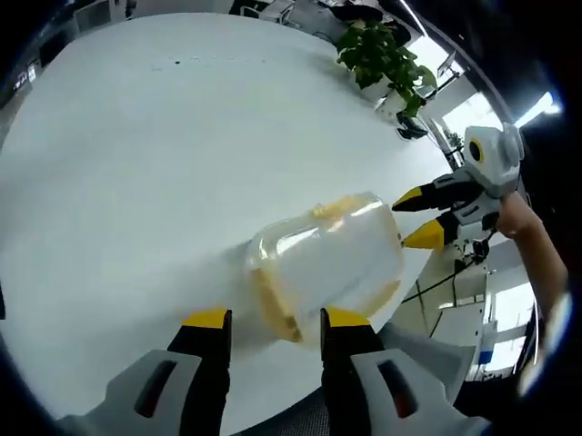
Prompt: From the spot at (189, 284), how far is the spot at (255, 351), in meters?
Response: Approximately 0.094 metres.

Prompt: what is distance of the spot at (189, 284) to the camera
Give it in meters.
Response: Approximately 0.160 metres.

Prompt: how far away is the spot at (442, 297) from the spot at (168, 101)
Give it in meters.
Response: Approximately 3.097 metres.

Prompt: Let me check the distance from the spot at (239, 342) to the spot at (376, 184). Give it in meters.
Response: Approximately 0.351 metres.

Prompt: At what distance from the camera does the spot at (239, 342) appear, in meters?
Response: Approximately 0.160 metres.

